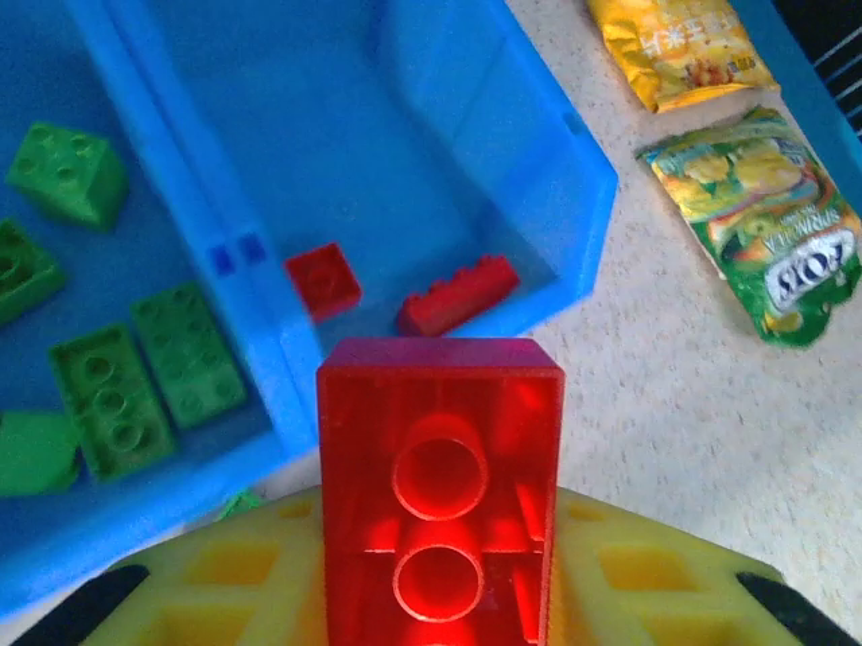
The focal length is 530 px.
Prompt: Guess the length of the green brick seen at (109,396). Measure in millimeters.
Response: 63 mm

